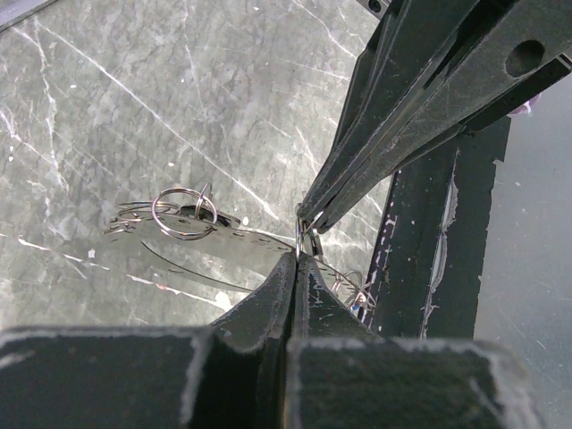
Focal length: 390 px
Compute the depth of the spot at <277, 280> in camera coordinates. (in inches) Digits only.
4.5

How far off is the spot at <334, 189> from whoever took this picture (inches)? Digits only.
5.0

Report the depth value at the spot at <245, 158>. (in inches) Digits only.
16.1

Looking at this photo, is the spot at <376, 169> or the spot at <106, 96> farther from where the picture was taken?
spot at <106, 96>

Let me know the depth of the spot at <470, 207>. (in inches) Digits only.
16.4

